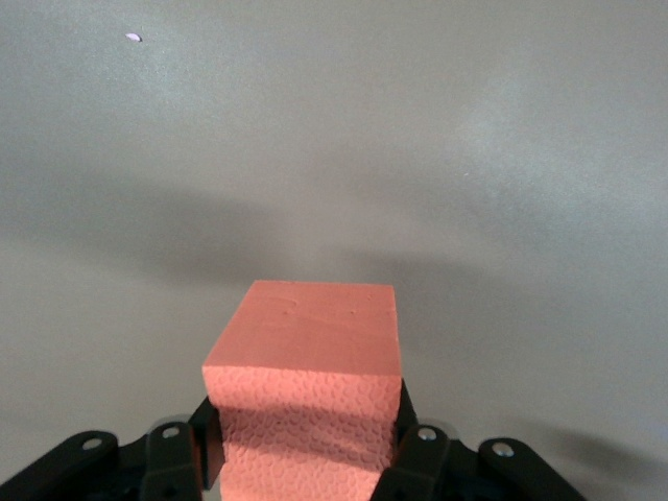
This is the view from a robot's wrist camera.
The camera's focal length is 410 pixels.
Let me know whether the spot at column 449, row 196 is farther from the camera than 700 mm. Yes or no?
no

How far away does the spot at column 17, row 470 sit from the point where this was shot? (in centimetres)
~35.2 cm

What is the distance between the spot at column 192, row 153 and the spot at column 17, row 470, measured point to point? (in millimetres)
~323 mm

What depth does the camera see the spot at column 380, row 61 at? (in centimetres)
~26.1 cm

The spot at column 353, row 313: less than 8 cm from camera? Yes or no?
no

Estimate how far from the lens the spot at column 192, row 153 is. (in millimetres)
~275 mm

